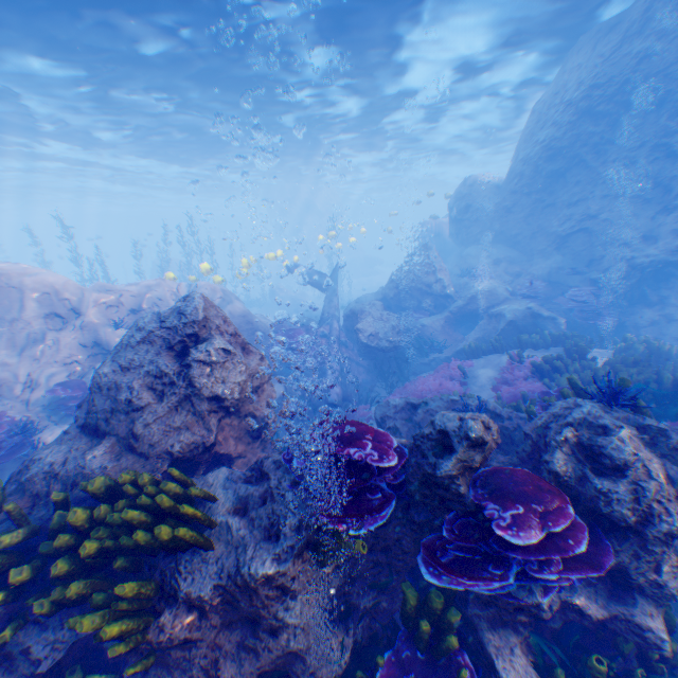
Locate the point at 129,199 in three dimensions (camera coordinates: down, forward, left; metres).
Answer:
(-20.57, 50.06, 30.90)

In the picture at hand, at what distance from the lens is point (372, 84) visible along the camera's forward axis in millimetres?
16625

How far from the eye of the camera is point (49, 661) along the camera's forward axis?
3.31 meters

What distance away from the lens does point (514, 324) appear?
1258 centimetres

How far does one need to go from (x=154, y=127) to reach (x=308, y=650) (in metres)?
26.4

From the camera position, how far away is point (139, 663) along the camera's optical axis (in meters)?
2.99

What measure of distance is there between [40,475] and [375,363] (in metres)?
12.1

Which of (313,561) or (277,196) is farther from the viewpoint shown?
(277,196)

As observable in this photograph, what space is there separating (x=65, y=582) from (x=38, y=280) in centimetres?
1036

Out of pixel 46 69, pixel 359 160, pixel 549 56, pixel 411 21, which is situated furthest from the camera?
pixel 359 160

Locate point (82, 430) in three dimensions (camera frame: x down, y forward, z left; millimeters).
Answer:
(1251, 4629, 3508)

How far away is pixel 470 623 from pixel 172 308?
18.1ft

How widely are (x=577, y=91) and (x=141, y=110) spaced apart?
20.8 m

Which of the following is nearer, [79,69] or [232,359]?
[232,359]

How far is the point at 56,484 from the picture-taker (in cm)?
417

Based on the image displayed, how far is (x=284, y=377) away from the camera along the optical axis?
12211mm

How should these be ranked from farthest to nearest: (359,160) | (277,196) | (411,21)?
1. (277,196)
2. (359,160)
3. (411,21)

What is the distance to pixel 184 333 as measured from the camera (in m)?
5.01

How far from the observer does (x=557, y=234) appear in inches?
594

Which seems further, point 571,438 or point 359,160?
point 359,160

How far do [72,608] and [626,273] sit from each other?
16.9m

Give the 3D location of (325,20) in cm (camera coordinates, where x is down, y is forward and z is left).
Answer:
(-1093, 1164, 45)

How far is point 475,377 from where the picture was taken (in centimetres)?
1097
